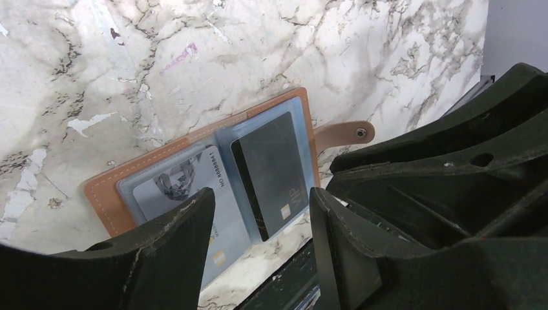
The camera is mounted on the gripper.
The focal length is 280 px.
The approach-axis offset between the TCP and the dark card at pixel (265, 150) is 4.7 cm.
